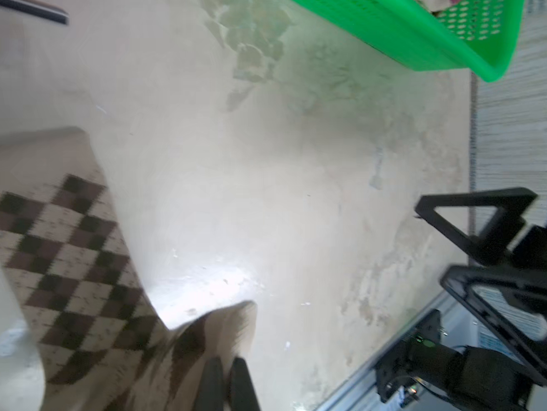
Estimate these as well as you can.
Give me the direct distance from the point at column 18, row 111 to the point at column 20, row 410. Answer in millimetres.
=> 185 mm.
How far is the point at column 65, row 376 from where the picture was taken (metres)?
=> 0.171 m.
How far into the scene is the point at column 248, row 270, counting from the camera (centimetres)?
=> 27.3 cm.
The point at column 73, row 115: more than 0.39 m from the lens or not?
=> No.
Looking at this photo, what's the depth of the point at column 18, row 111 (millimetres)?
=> 155 mm.
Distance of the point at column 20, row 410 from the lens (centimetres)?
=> 16.4 cm.
